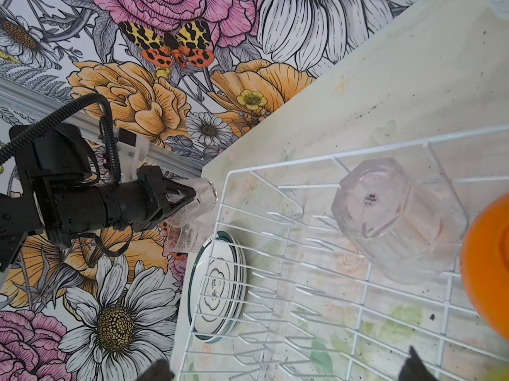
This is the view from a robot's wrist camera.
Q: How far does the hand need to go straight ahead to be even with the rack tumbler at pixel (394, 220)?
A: 104 millimeters or so.
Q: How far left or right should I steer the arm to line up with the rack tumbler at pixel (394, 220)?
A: About 81 millimeters right, I think.
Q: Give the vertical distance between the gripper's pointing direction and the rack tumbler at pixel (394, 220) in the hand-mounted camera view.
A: The rack tumbler at pixel (394, 220) is 7 millimeters up.
